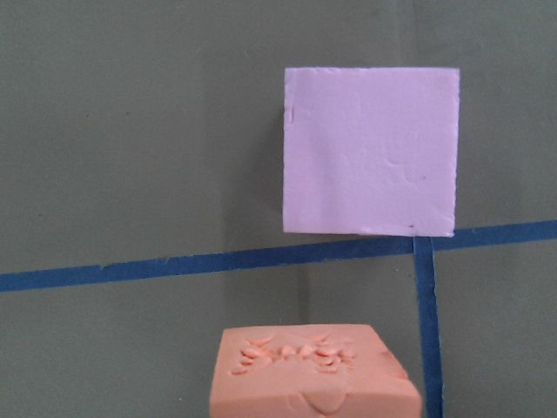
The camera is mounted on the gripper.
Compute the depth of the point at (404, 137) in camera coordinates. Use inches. 5.7 in
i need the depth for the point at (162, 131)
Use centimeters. 20.5 cm
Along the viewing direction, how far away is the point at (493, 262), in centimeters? 20.4 cm
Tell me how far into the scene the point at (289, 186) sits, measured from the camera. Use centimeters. 14.6 cm
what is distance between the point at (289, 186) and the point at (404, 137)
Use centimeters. 4.5 cm
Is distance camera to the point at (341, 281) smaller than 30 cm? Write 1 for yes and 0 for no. 1
